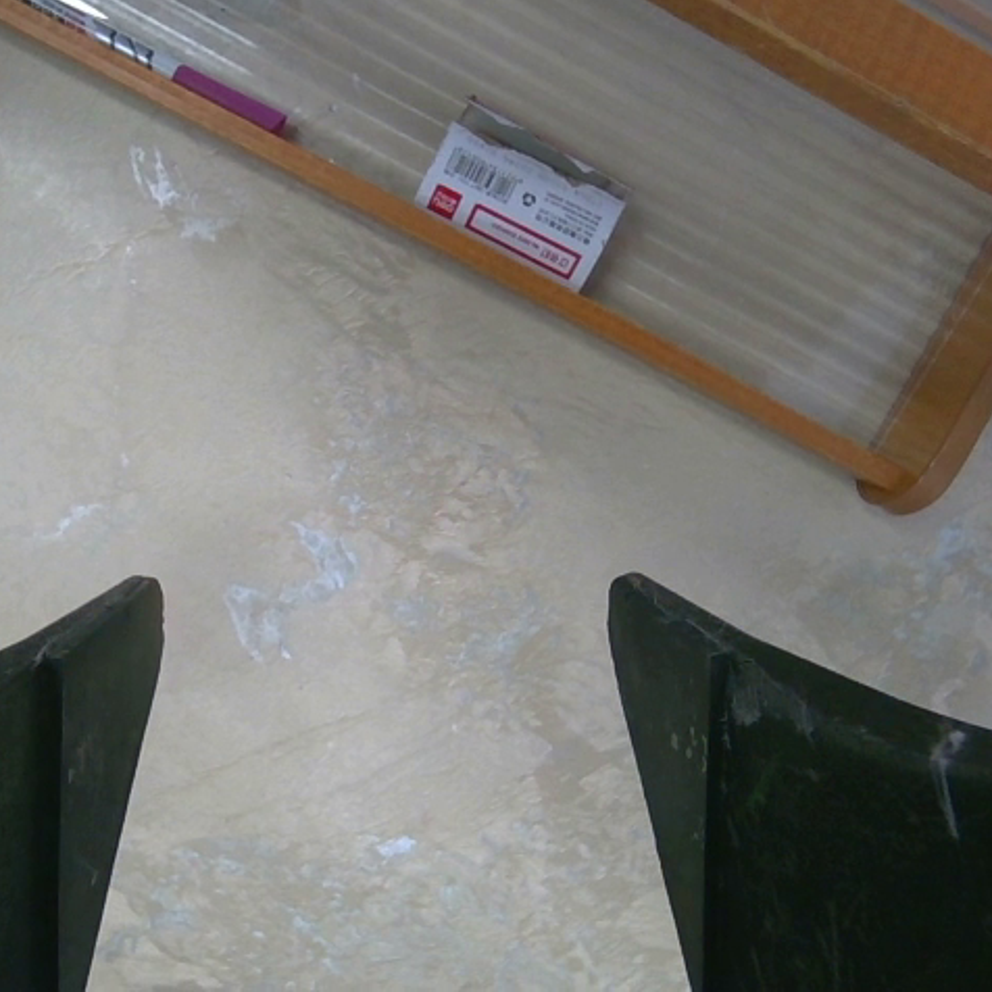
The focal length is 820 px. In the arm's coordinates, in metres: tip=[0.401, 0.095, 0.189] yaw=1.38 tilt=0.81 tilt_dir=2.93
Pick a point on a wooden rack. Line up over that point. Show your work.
Wooden rack: at (870, 55)
Where the gripper would land: (377, 504)
Gap right in the image ≈ 0.095 m
Gap up in the image ≈ 0.101 m
Image right, in the arm's axes = (cos(yaw), sin(yaw)) = (cos(1.38), sin(1.38)) = (0.190, 0.982)
Image up, in the arm's axes = (-sin(yaw), cos(yaw)) = (-0.982, 0.190)
Move = gap right × image right + gap up × image up = 0.095 × (0.190, 0.982) + 0.101 × (-0.982, 0.190) = (-0.081, 0.112) m
Target = tip + move = (0.401, 0.095) + (-0.081, 0.112) = (0.320, 0.207) m
Distance to move = √((-0.081)² + 0.112²) = 0.138 m
Already lined up (within 0.02 m)? 0.138 ≥ 0.02, so no
